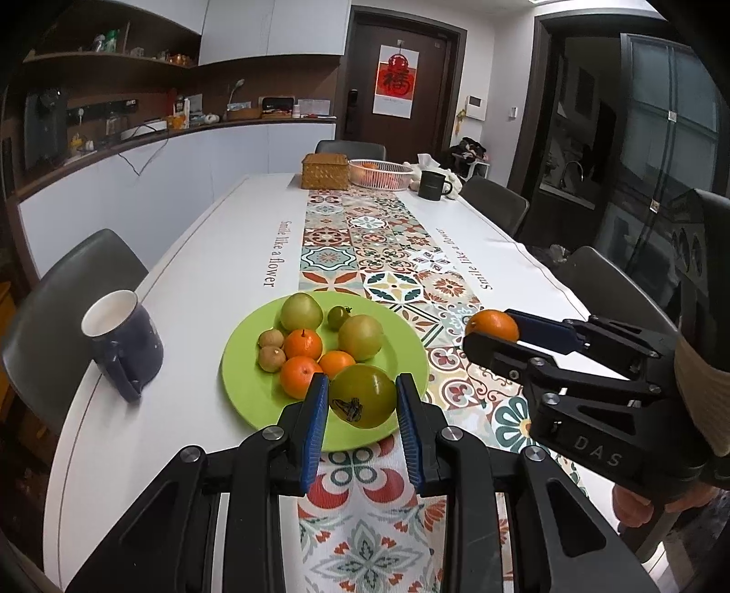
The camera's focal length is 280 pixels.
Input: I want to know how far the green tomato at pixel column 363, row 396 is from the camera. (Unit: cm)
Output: about 11.2 cm
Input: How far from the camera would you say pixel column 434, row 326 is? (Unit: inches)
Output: about 14.9 in
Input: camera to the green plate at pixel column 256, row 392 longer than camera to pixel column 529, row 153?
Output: no
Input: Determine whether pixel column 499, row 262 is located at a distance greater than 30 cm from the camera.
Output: yes
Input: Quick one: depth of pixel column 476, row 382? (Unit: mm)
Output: about 303 mm
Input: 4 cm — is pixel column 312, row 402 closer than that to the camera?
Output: no
